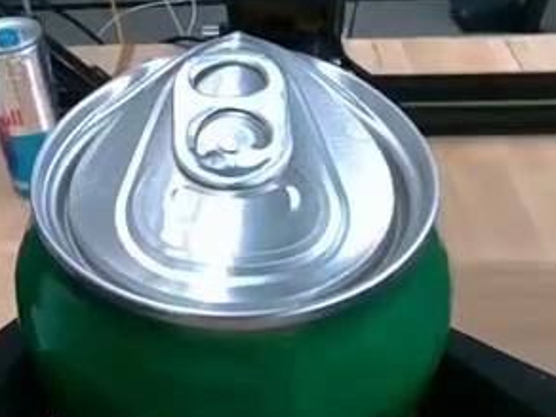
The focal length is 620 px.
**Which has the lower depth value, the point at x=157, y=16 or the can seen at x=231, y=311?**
can seen at x=231, y=311

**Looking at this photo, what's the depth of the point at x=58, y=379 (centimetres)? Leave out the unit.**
7.3

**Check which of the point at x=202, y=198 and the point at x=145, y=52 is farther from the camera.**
point at x=145, y=52

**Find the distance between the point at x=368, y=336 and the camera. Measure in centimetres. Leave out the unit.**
7.2

